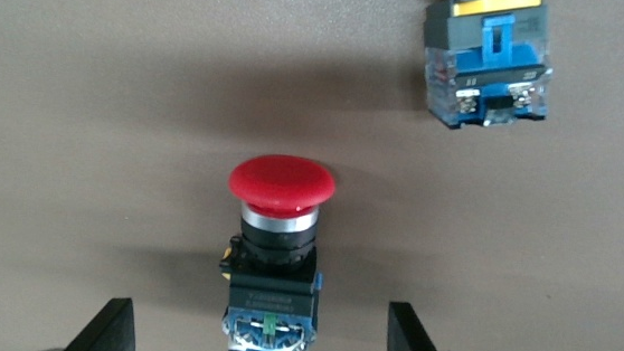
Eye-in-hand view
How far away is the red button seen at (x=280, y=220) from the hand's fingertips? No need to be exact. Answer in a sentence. The Euclidean distance from the gripper fingertips to the red button seen at (x=280, y=220) is 4 centimeters.
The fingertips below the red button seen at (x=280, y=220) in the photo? Yes.
